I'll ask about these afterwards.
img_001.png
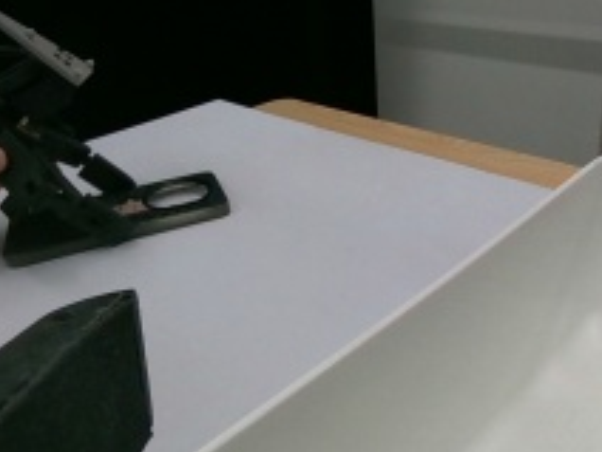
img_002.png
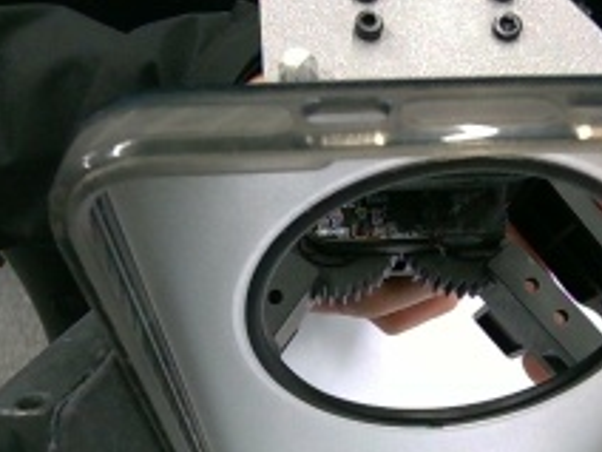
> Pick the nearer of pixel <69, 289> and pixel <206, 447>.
Pixel <206, 447>.
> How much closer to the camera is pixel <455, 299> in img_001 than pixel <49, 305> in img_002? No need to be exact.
30 centimeters.
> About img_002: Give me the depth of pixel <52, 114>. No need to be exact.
Roughly 28 centimeters.
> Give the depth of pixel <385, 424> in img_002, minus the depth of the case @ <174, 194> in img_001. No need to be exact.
-47 centimeters.
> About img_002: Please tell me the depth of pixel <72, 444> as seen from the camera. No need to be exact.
Roughly 7 centimeters.
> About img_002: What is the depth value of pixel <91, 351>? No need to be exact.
Roughly 8 centimeters.
